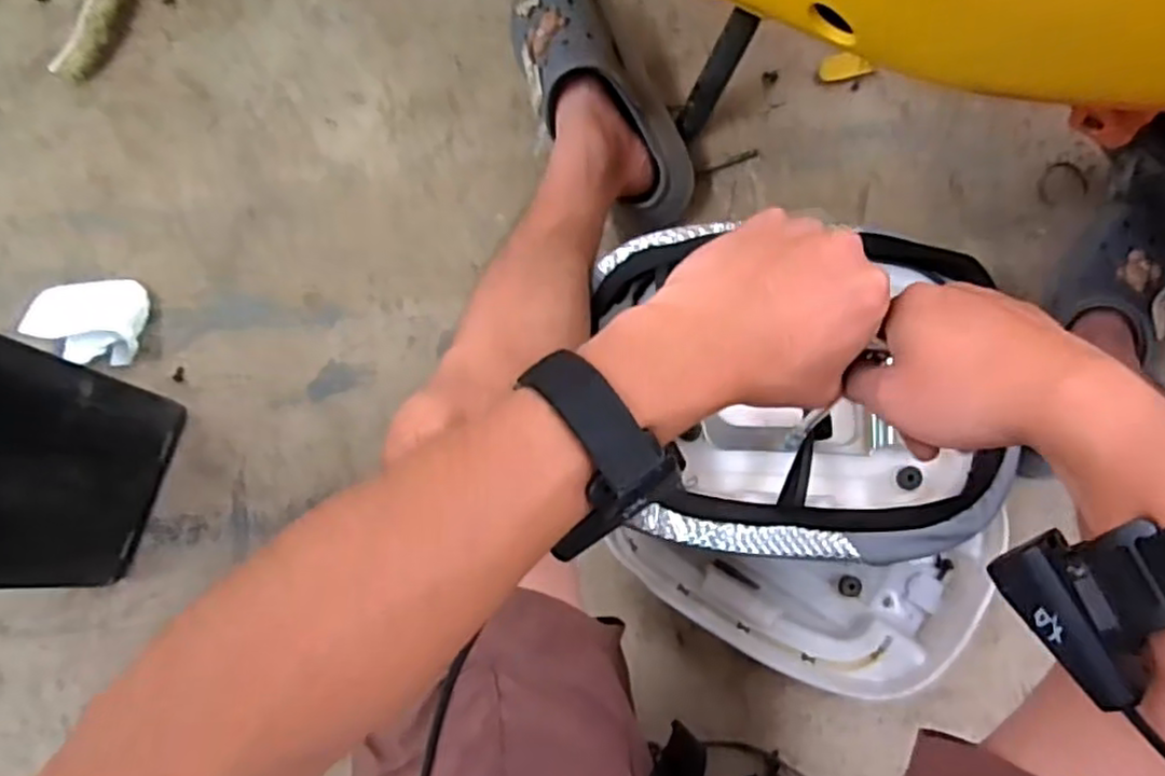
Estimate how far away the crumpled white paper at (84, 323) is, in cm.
76.3
